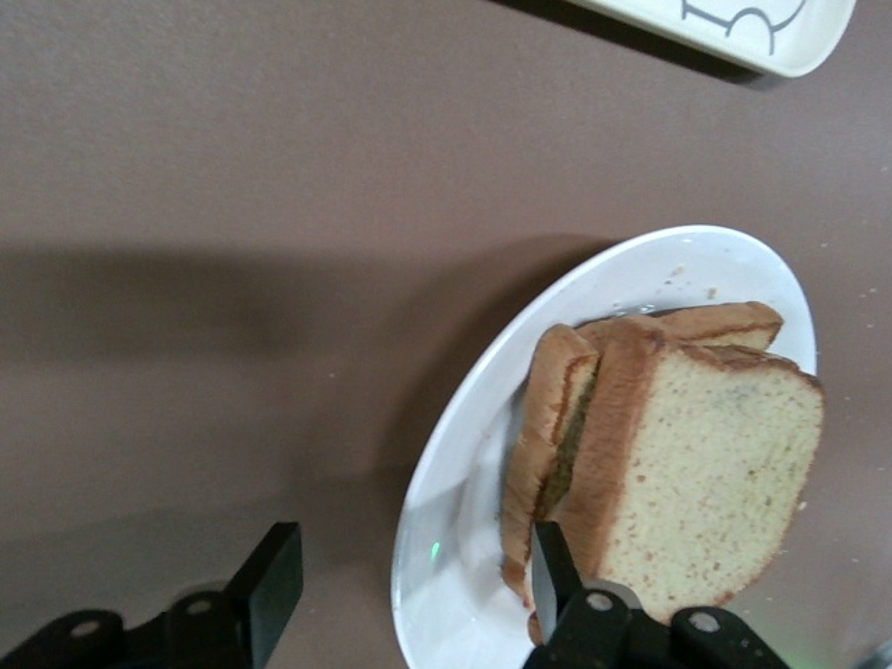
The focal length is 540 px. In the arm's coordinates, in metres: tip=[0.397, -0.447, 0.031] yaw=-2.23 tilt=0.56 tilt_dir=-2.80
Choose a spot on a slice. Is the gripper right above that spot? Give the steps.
Slice: pixel (698, 442)
Going straight down, the gripper lands at: (405, 527)
Gap right in the picture ≈ 0.096 m
Gap up in the picture ≈ 0.018 m
Picture right, in the arm's axes = (cos(yaw), sin(yaw)) = (cos(-2.23), sin(-2.23)) = (-0.612, -0.790)
Picture up, in the arm's axes = (-sin(yaw), cos(yaw)) = (0.790, -0.612)
Move = gap right · picture right + gap up · picture up = 0.096 · (-0.612, -0.790) + 0.018 · (0.790, -0.612) = (-0.045, -0.087) m
Goal = tip + move = (0.397, -0.447) + (-0.045, -0.087) = (0.352, -0.534) m
Length of the move = √((-0.045)² + (-0.087)²) = 0.098 m
Lined up (within 0.02 m)? 0.098 ≥ 0.02, so no
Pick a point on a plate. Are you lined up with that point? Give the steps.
Plate: pixel (460, 616)
Going straight down, the gripper lands at: (405, 527)
Gap right in the picture ≈ 0.026 m
Gap up in the picture ≈ -0.065 m
Picture right, in the arm's axes = (cos(yaw), sin(yaw)) = (cos(-2.23), sin(-2.23)) = (-0.612, -0.790)
Picture up, in the arm's axes = (-sin(yaw), cos(yaw)) = (0.790, -0.612)
Move = gap right · picture right + gap up · picture up = 0.026 · (-0.612, -0.790) + (-0.065) · (0.790, -0.612) = (-0.067, 0.019) m
Goal = tip + move = (0.397, -0.447) + (-0.067, 0.019) = (0.330, -0.428) m
Length of the move = √((-0.067)² + 0.019²) = 0.070 m
Lined up (within 0.02 m)? 0.070 ≥ 0.02, so no
